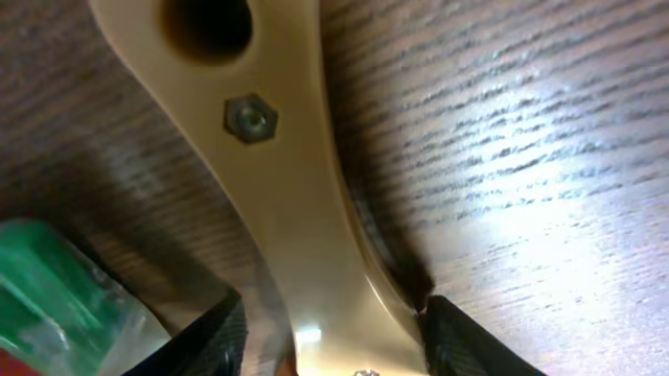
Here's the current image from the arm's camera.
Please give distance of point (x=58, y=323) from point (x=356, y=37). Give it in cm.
9
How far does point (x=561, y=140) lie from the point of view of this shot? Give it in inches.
3
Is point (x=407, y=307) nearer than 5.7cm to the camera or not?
No
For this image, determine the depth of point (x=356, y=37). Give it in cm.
6
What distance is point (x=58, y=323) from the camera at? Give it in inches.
3
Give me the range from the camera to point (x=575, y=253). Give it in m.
0.09
